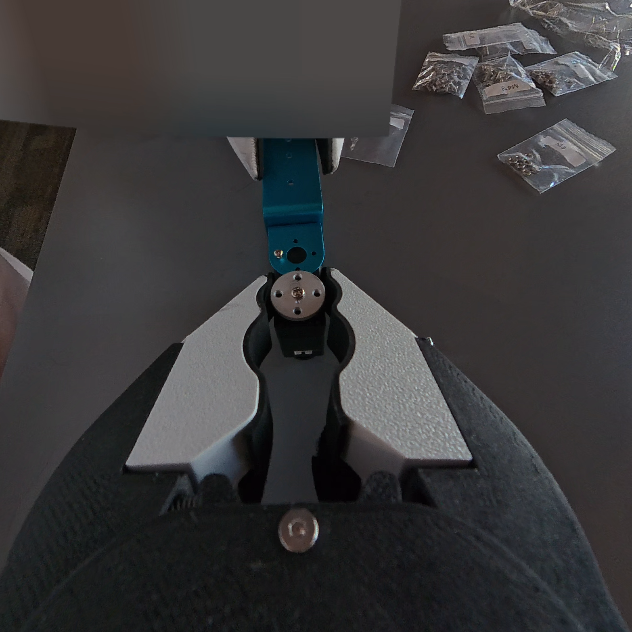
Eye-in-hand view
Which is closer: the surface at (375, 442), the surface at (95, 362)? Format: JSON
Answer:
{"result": "surface at (375, 442)"}
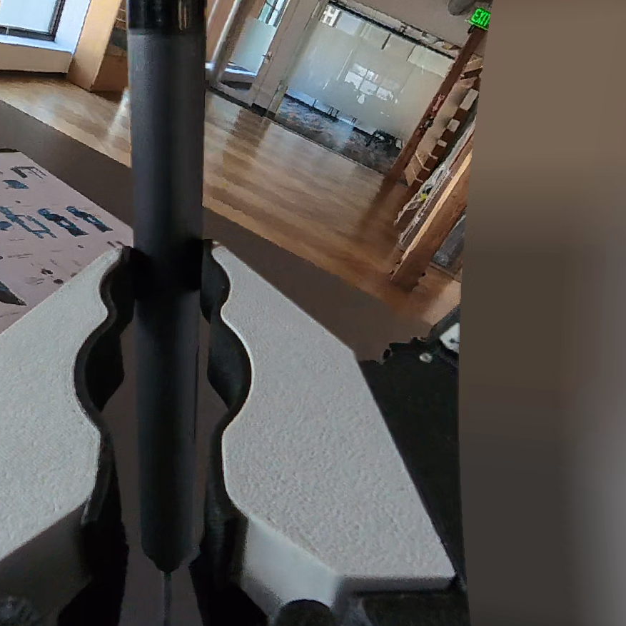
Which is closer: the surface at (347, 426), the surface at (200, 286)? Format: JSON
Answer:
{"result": "surface at (347, 426)"}
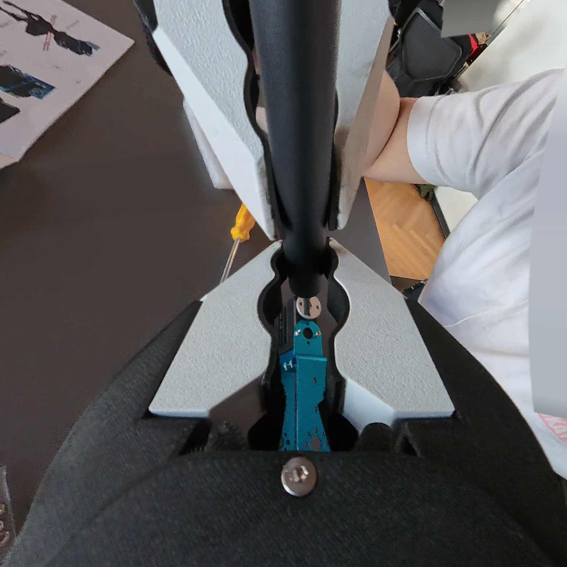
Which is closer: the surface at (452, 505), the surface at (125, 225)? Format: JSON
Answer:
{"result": "surface at (452, 505)"}
